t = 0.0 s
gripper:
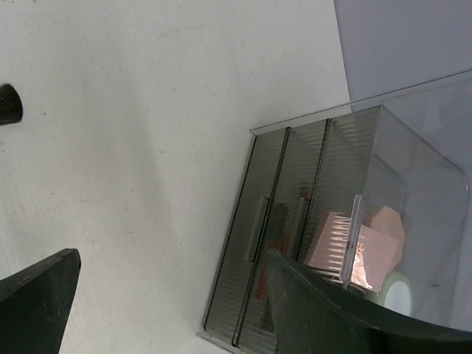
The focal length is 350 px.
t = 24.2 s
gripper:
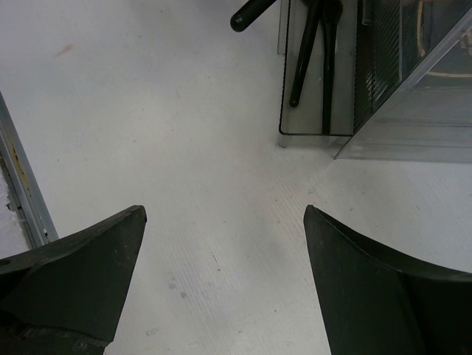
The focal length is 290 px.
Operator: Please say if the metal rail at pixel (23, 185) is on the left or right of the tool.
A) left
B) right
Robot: A
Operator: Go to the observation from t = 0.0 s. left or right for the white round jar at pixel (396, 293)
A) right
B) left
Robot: A
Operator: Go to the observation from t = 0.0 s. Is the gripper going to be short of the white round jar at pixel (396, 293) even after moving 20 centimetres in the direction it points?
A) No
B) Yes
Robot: A
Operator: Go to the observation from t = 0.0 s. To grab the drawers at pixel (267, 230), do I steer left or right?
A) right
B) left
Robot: A
